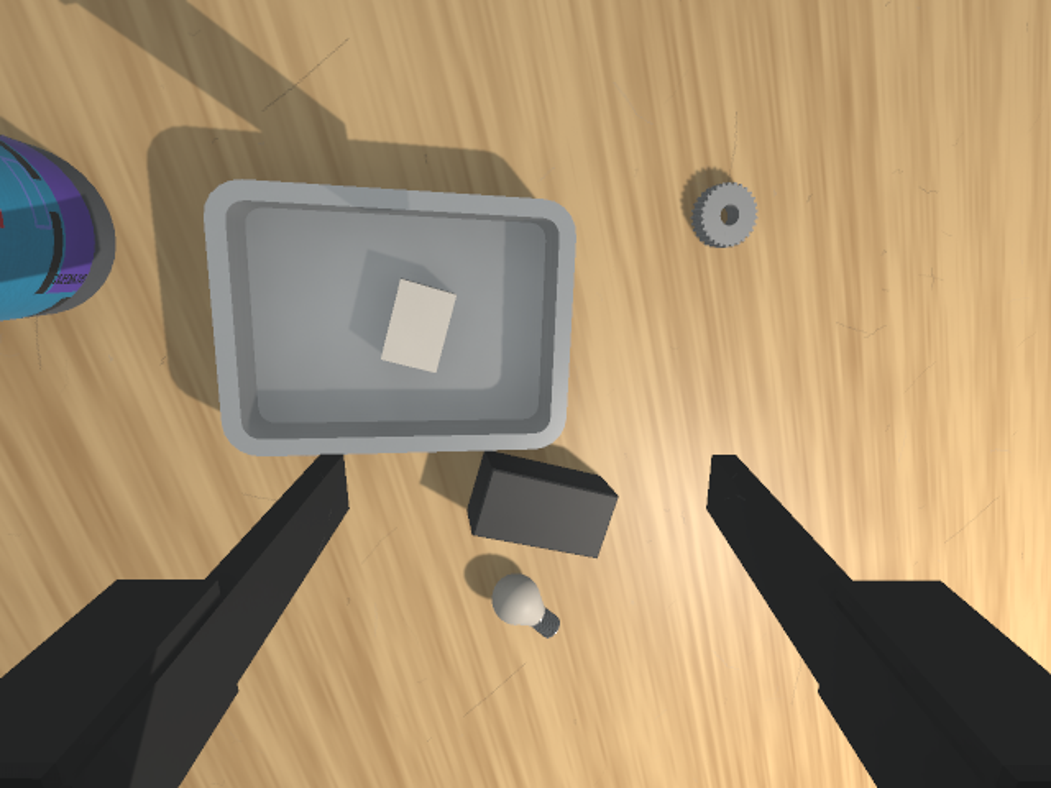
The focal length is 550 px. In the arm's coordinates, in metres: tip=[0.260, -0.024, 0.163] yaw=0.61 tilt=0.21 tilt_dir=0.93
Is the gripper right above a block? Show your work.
Block: at (417, 325)
Where the gripper would land: (480, 393)
Error right in the image ≈ -0.027 m
Error up in the image ≈ 0.033 m
Image right, in the arm's axes = (cos(yaw), sin(yaw)) = (cos(0.61), sin(0.61)) = (0.820, 0.573)
Image up, in the arm's axes = (-sin(yaw), cos(yaw)) = (-0.573, 0.820)
Move = error right × image right + error up × image up = -0.027 × (0.820, 0.573) + 0.033 × (-0.573, 0.820) = (-0.041, 0.012) m
New position = tip + move = (0.260, -0.024) + (-0.041, 0.012) = (0.219, -0.012) m
Distance to move = √((-0.041)² + 0.012²) = 0.043 m
Lined up (within 0.02 m)? 0.043 ≥ 0.02, so no
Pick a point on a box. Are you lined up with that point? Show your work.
Box: at (541, 504)
Where the gripper would land: (480, 393)
Error right in the image ≈ 0.023 m
Error up in the image ≈ -0.047 m
Image right, in the arm's axes = (cos(yaw), sin(yaw)) = (cos(0.61), sin(0.61)) = (0.820, 0.573)
Image up, in the arm's axes = (-sin(yaw), cos(yaw)) = (-0.573, 0.820)
Move = error right × image right + error up × image up = 0.023 × (0.820, 0.573) + (-0.047) × (-0.573, 0.820) = (0.046, -0.025) m
New position = tip + move = (0.260, -0.024) + (0.046, -0.025) = (0.306, -0.049) m
Distance to move = √(0.046² + (-0.025)²) = 0.052 m
Lined up (within 0.02 m)? 0.052 ≥ 0.02, so no
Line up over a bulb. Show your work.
Bulb: at (523, 604)
Where the gripper would land: (480, 393)
Error right in the image ≈ 0.015 m
Error up in the image ≈ -0.099 m
Image right, in the arm's axes = (cos(yaw), sin(yaw)) = (cos(0.61), sin(0.61)) = (0.820, 0.573)
Image up, in the arm's axes = (-sin(yaw), cos(yaw)) = (-0.573, 0.820)
Move = error right × image right + error up × image up = 0.015 × (0.820, 0.573) + (-0.099) × (-0.573, 0.820) = (0.069, -0.073) m
New position = tip + move = (0.260, -0.024) + (0.069, -0.073) = (0.329, -0.097) m
Distance to move = √(0.069² + (-0.073)²) = 0.100 m
Lined up before the move (within 0.02 m)? 0.100 ≥ 0.02, so no
